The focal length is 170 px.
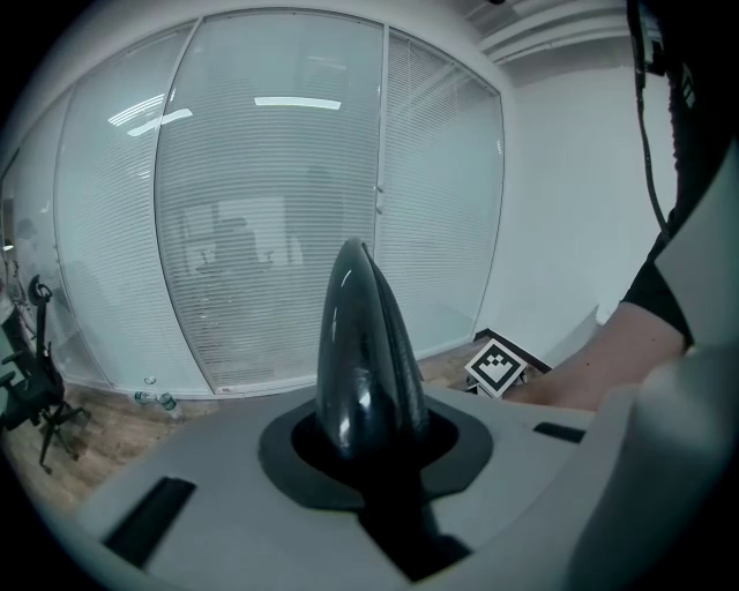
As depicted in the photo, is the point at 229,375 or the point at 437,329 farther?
the point at 437,329

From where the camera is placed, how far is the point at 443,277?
1.198m

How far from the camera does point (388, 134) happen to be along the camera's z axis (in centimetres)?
71.8

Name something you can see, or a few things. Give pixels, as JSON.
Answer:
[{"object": "glossy black curved backrest", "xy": [364, 348]}]

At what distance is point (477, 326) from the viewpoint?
1.600m

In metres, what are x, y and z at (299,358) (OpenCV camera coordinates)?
(-0.437, 0.387, 1.016)

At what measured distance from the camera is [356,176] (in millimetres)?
760

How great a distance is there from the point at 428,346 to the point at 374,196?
121.9 cm

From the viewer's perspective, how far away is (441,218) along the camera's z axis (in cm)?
101.6

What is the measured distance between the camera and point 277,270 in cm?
79.2

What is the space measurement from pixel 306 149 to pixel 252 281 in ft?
2.216

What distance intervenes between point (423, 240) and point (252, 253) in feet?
3.100

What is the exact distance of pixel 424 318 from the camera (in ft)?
4.172

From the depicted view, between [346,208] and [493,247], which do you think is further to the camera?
[493,247]

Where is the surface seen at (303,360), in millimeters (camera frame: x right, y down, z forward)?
(-420, 406, 1031)

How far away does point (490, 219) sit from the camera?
3.851 ft

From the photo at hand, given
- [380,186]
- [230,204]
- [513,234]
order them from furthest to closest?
1. [513,234]
2. [380,186]
3. [230,204]

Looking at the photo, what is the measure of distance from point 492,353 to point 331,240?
81.2cm
